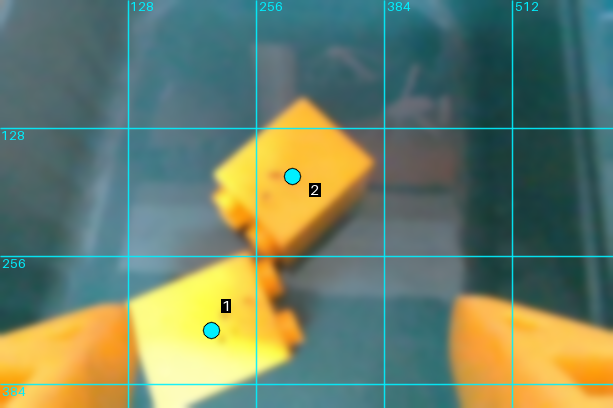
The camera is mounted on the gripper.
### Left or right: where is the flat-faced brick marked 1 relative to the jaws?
Left

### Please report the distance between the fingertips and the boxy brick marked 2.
About 7.1 cm

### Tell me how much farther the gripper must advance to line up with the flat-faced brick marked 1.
About 3.8 cm

